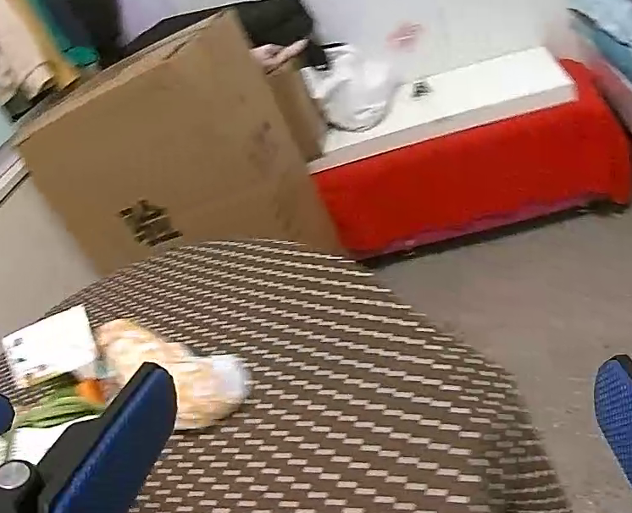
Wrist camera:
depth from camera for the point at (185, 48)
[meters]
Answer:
0.829
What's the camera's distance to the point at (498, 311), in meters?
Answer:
1.191
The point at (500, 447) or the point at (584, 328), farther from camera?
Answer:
point at (584, 328)
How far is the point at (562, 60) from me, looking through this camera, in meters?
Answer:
1.278
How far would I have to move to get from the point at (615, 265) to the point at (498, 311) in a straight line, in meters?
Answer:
0.315
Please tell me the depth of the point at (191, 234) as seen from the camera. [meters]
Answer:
1.010
